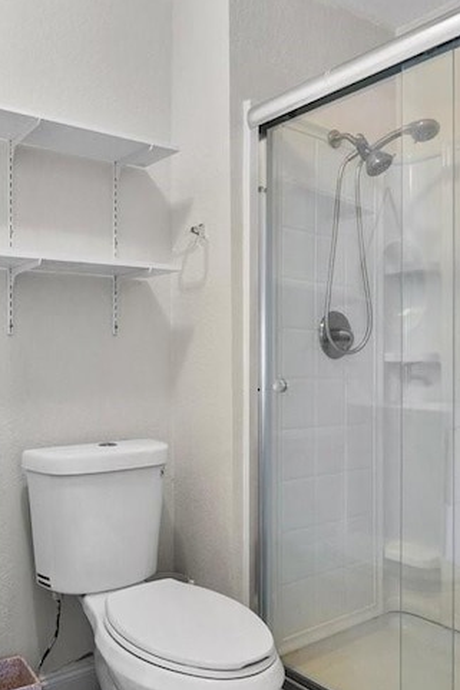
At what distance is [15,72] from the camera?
1796 millimetres

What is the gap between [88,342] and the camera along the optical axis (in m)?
1.94

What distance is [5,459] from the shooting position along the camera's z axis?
1746 millimetres

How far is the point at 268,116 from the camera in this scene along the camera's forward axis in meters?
1.96

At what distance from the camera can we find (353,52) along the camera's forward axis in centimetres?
246

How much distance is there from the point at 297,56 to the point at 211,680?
1.91 metres

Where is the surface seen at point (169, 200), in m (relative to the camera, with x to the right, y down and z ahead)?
(-0.21, -0.48, 2.17)

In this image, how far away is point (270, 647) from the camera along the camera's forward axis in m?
1.42

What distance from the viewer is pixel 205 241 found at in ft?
6.70

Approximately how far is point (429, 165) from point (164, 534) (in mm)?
1357

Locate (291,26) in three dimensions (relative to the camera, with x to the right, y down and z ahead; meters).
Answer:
(0.19, -1.05, 2.21)

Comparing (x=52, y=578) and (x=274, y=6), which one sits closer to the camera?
(x=52, y=578)

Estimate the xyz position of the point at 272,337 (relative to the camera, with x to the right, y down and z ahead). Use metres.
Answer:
(0.12, -0.02, 2.00)

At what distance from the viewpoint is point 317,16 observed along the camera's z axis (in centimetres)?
231

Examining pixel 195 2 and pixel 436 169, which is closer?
pixel 436 169

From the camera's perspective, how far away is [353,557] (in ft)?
6.19

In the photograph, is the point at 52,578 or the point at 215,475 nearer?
the point at 52,578

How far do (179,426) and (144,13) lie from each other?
1.36 metres

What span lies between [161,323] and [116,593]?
0.88 metres

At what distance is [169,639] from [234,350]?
87 cm

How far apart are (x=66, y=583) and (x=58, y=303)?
0.79 meters
